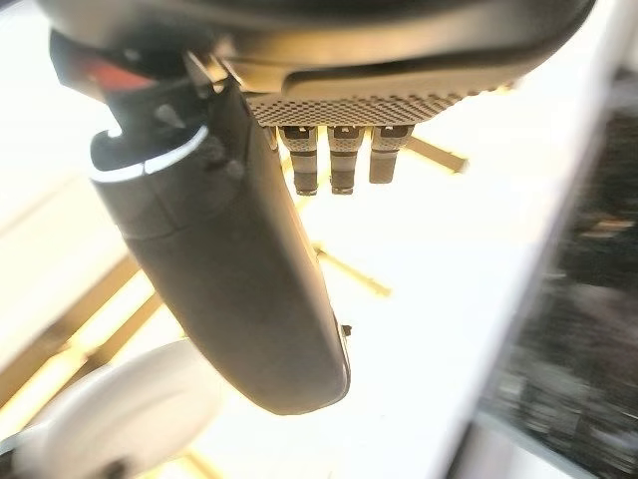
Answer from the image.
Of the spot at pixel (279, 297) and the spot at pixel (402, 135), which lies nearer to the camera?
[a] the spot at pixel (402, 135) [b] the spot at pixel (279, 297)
[b]
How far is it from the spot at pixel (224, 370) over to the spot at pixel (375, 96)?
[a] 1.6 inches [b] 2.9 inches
[b]
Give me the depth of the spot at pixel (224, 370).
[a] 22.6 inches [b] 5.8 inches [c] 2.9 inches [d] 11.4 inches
[c]
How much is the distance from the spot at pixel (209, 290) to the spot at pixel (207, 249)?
0.4 inches
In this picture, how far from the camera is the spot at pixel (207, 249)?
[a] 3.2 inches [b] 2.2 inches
[b]
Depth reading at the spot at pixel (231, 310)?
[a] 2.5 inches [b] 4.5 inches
[a]
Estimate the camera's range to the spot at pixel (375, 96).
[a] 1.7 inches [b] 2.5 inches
[b]
